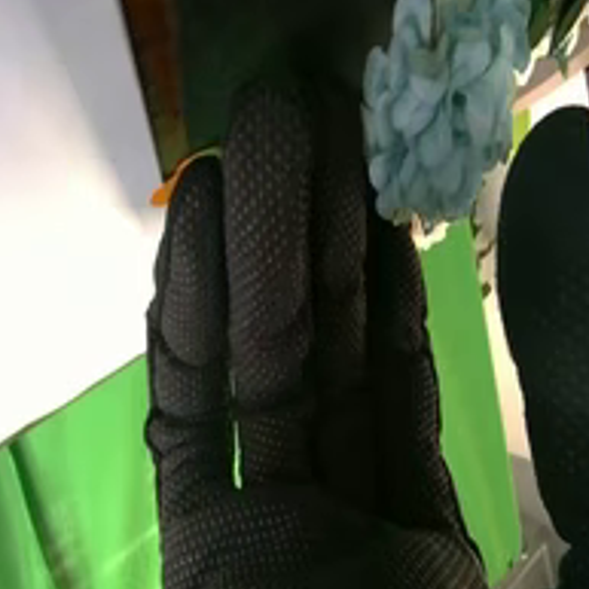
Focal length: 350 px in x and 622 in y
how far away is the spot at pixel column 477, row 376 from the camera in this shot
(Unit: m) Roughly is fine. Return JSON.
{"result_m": 1.33}
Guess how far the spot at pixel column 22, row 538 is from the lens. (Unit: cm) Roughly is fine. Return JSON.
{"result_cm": 105}
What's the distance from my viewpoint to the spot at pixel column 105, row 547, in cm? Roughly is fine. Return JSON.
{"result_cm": 110}
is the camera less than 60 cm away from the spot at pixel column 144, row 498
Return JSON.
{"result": false}
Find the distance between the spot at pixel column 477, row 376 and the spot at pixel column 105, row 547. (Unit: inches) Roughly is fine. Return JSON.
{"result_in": 54}
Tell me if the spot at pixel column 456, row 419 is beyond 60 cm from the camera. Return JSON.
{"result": true}
